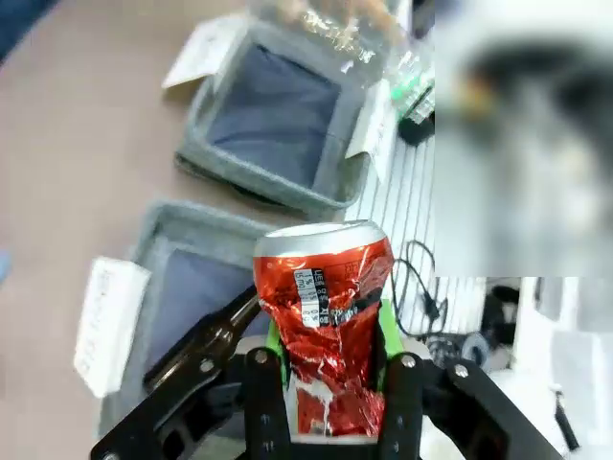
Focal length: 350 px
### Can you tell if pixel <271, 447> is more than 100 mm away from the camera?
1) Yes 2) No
2

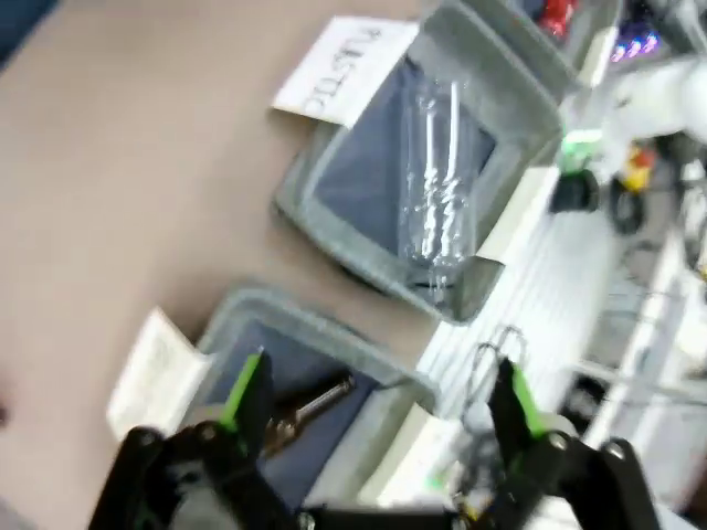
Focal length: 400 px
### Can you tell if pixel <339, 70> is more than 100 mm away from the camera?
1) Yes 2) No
1

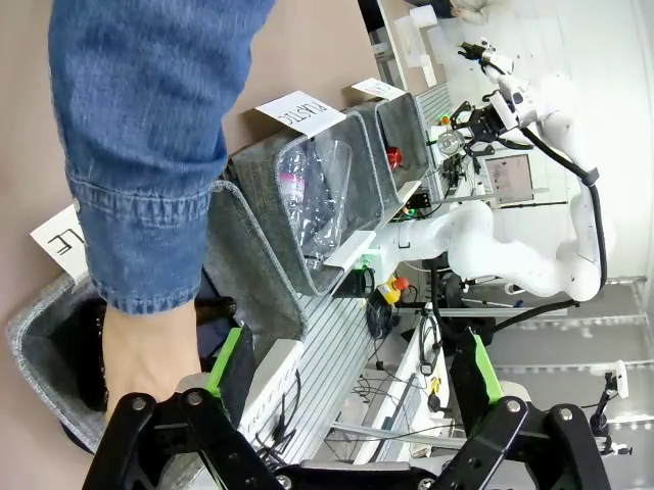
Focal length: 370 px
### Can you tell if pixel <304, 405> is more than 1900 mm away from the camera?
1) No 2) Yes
1

